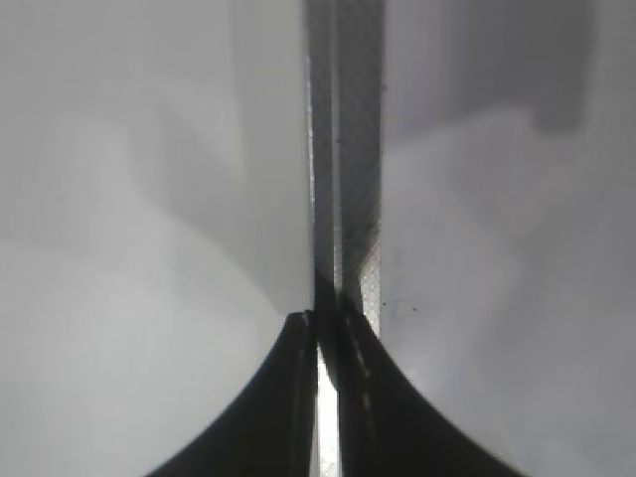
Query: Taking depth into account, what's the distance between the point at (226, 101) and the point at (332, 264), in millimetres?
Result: 47 mm
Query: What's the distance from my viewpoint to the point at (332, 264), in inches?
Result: 4.8 in
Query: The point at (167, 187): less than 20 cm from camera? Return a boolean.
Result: True
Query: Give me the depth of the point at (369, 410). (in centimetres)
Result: 7.7 cm
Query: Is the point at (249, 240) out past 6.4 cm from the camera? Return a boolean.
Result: True
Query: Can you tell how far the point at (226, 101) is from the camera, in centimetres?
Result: 11.2 cm
